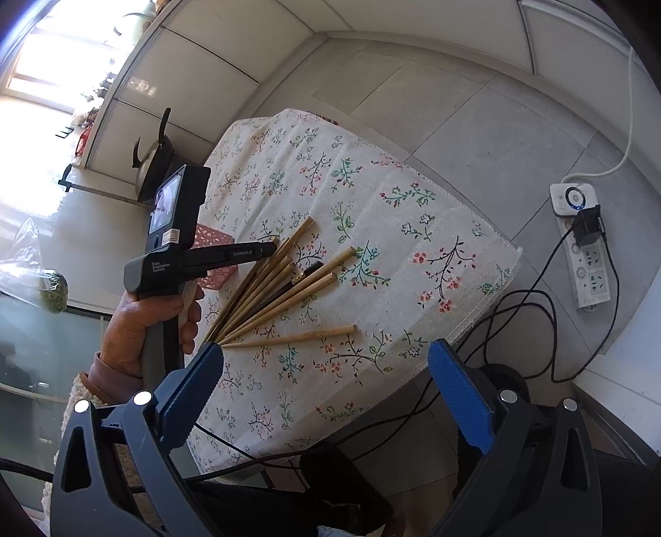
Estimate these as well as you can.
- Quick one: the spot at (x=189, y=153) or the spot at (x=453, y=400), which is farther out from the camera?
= spot at (x=189, y=153)
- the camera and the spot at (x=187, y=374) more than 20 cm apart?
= no
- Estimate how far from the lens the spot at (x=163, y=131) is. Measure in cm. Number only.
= 73.8
